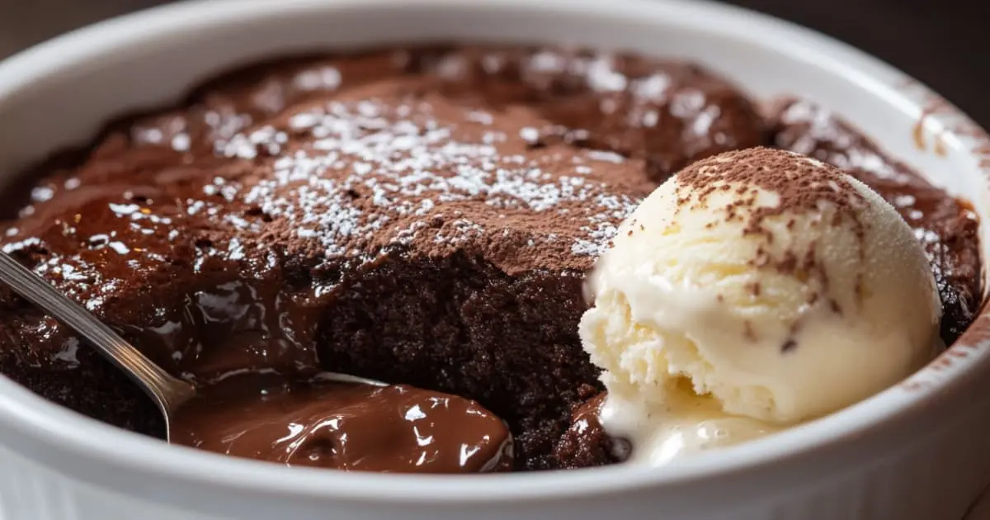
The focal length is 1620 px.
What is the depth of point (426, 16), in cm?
34.8
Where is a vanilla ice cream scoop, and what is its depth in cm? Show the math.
Location: (756, 303)
Edge pixels: (592, 360), (919, 243)
Size in the image = sqrt((919 - 592)**2 + (360 - 243)**2) = 347 px
True size ~ 5.1 cm
Distance from the camera = focal length * true size / size in the image = 1620 * 5.1 / 347 = 23.8 cm
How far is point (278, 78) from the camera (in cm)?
33.5
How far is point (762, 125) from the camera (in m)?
0.321
